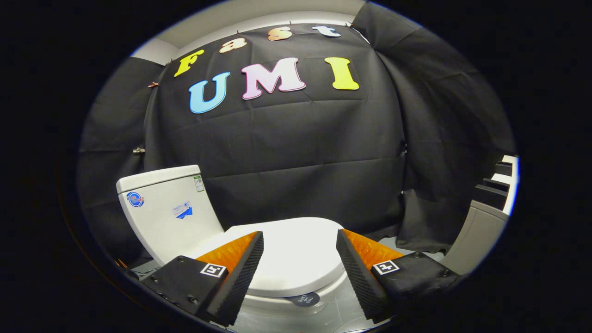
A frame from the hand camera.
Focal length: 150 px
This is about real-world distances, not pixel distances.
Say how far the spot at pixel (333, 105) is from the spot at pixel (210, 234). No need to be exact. Close to 0.97 meters.
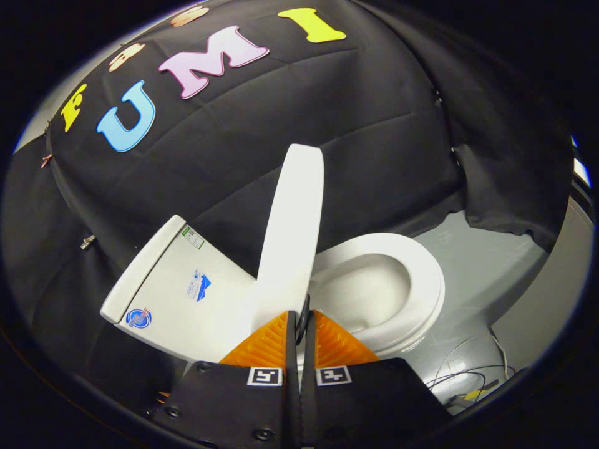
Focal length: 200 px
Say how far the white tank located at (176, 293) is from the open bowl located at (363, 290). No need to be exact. Close to 0.49 meters.
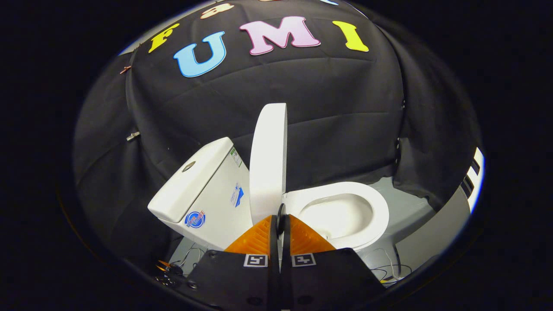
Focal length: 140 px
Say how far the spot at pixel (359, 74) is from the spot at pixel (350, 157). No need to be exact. Close to 0.67 meters.
